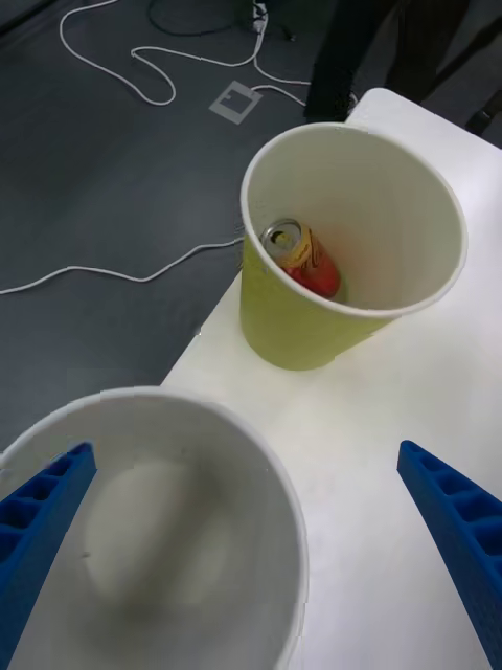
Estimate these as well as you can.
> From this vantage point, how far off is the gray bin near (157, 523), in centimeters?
44.8 cm
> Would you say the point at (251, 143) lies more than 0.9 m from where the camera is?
Yes
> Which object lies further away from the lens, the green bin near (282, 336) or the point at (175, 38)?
The point at (175, 38)
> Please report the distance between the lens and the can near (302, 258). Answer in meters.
0.480 m
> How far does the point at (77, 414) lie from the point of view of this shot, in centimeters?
28.8 cm
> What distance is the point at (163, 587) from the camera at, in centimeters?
42.0 cm
